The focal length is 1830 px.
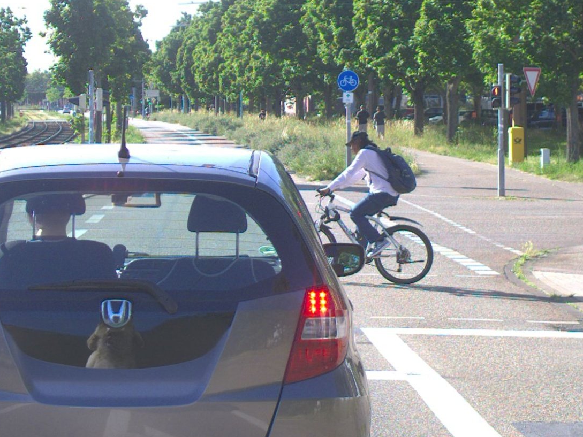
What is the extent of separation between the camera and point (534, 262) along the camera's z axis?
2372 centimetres

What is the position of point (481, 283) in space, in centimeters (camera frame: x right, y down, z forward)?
(214, 73, 2074)

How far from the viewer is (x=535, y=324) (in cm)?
1646

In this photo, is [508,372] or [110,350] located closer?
[110,350]

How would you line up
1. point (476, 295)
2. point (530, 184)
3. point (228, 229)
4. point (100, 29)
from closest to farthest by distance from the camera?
point (228, 229)
point (476, 295)
point (530, 184)
point (100, 29)

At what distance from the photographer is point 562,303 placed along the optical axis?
18799mm

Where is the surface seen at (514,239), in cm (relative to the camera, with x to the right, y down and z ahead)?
(350, 33, 2889)

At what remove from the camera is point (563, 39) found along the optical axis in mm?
54220

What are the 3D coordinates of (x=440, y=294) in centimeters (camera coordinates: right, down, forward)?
(156, 80, 1932)

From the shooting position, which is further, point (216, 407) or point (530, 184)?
point (530, 184)

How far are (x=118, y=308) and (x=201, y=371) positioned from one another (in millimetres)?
1561

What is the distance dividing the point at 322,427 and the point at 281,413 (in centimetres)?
14

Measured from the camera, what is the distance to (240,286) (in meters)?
7.19

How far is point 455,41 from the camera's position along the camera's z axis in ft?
217

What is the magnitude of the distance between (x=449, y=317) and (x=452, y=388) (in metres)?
5.08

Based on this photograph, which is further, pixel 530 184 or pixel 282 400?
pixel 530 184

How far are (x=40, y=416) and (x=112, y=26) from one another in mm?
50944

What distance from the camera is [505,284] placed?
20.8 metres

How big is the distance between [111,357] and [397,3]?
237 ft

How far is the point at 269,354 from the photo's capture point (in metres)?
5.73

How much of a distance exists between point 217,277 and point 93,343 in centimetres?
144

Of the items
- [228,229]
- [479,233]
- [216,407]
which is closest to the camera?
[216,407]

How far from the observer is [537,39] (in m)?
54.7
